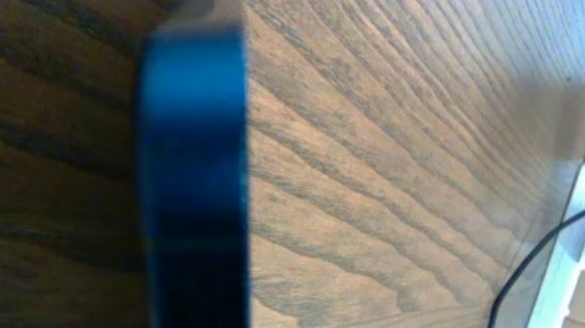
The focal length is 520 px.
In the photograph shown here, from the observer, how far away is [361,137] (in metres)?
0.17

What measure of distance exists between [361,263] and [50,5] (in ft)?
0.46

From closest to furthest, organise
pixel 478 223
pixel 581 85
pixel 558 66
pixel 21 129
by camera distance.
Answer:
pixel 21 129
pixel 478 223
pixel 558 66
pixel 581 85

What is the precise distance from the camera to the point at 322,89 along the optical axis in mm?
145

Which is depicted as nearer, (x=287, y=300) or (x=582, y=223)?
(x=287, y=300)

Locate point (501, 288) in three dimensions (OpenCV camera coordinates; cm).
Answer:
(15.7, 9.6, 40.7)

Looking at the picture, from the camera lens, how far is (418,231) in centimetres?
23.0

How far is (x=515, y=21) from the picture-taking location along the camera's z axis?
271mm

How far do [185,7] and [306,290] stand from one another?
0.320 feet

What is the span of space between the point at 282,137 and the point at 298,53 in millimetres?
21

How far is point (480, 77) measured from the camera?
0.819ft

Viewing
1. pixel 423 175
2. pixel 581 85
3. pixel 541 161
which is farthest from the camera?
pixel 581 85

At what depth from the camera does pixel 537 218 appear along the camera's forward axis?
457 mm

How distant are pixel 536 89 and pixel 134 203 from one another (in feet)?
1.00

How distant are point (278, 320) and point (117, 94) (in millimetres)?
89

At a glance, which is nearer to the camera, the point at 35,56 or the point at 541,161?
the point at 35,56

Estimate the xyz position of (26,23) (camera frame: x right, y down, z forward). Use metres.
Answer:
(-0.040, -0.021, 0.074)

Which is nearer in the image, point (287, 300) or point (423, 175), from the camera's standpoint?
point (287, 300)

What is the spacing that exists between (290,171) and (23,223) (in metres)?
0.07

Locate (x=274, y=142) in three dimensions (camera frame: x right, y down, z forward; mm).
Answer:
(-5, -5, 132)

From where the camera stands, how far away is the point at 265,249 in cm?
13.8

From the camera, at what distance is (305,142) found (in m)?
0.14

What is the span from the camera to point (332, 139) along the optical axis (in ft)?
0.51
